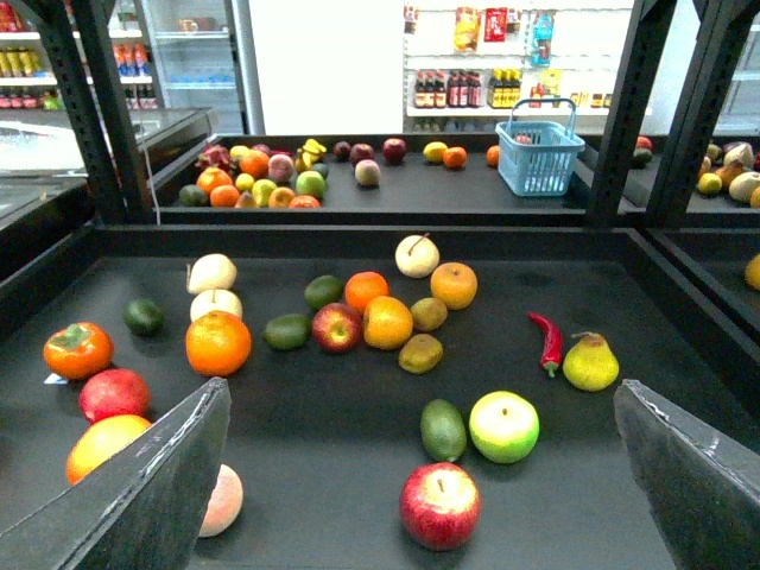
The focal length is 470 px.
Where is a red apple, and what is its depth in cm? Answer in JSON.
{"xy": [439, 505], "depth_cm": 47.2}
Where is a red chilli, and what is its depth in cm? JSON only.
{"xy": [548, 342], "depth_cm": 76.7}
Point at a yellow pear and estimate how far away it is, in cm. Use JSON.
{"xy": [590, 362], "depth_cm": 68.0}
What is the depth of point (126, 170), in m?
1.028
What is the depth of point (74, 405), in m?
0.678
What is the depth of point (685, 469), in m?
0.079
